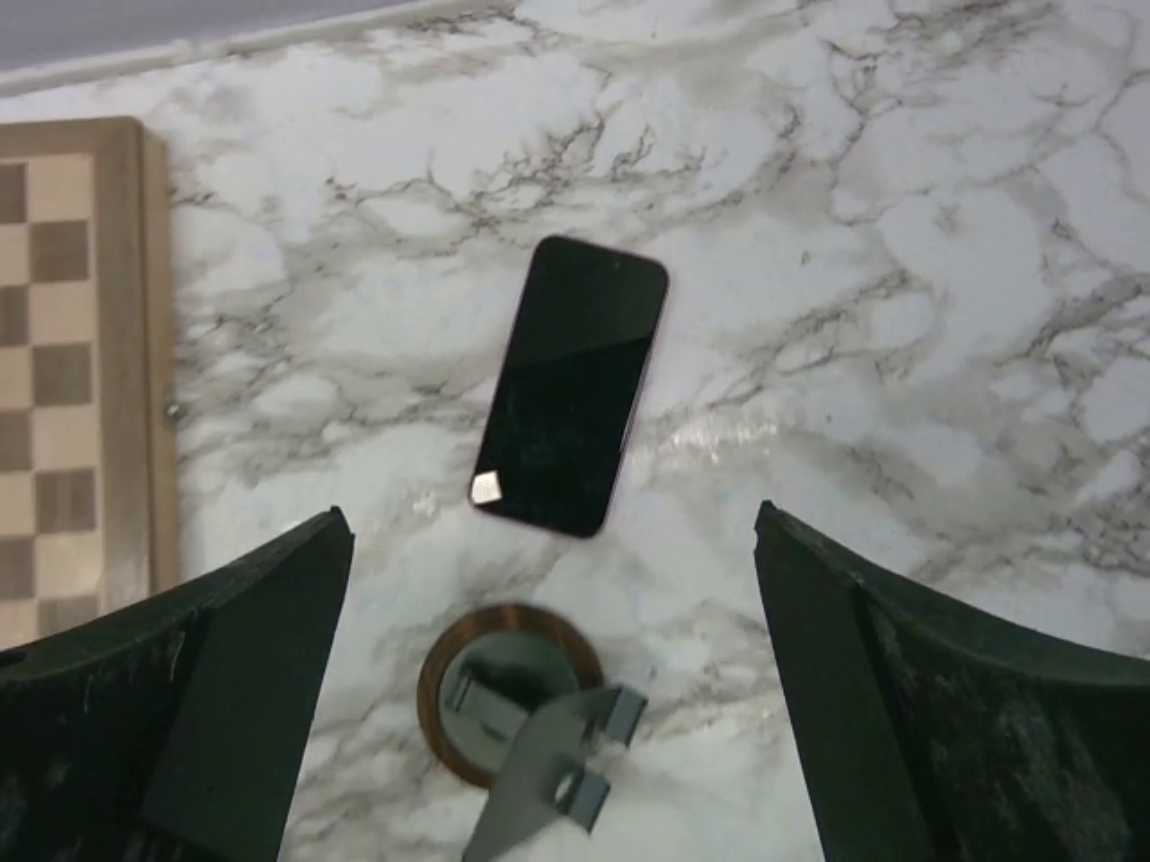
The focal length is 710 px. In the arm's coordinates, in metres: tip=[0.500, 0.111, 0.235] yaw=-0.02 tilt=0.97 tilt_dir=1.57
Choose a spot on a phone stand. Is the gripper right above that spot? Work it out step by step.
Phone stand: at (541, 674)
Spot straight below the gripper: (580, 515)
Offset right in the picture ≈ -0.019 m
Offset up in the picture ≈ -0.076 m
Picture right, in the arm's axes = (cos(yaw), sin(yaw)) = (cos(-0.02), sin(-0.02)) = (1.000, -0.020)
Picture up, in the arm's axes = (-sin(yaw), cos(yaw)) = (0.020, 1.000)
Move = offset right × picture right + offset up × picture up = -0.019 × (1.000, -0.020) + (-0.076) × (0.020, 1.000) = (-0.021, -0.076) m
Target = tip + move = (0.500, 0.111) + (-0.021, -0.076) = (0.479, 0.035) m
Distance to move = √((-0.021)² + (-0.076)²) = 0.079 m
Lined up (within 0.02 m)? 0.079 ≥ 0.02, so no
